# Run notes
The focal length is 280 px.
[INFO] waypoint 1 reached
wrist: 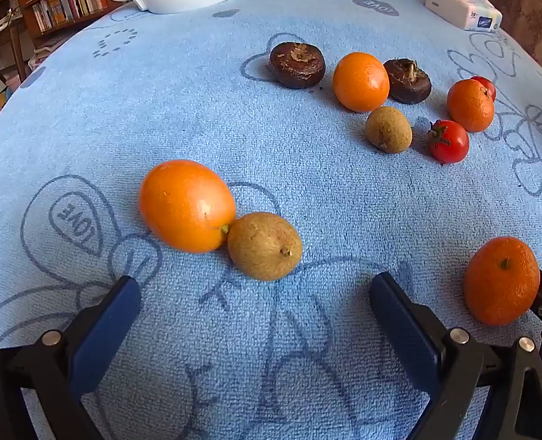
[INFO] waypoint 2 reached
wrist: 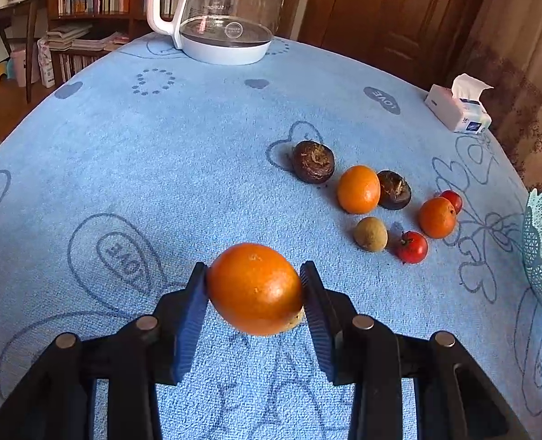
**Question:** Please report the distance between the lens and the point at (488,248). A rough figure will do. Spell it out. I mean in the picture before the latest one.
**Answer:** ten centimetres

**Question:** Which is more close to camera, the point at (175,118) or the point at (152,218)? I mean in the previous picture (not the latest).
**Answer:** the point at (152,218)

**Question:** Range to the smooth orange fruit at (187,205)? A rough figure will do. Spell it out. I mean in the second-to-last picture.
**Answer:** ten centimetres

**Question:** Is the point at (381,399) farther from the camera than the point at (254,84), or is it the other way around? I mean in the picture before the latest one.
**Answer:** the point at (254,84)

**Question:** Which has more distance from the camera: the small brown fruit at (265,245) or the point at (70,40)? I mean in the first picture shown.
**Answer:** the point at (70,40)

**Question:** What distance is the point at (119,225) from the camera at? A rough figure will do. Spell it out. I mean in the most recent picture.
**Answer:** seventeen centimetres

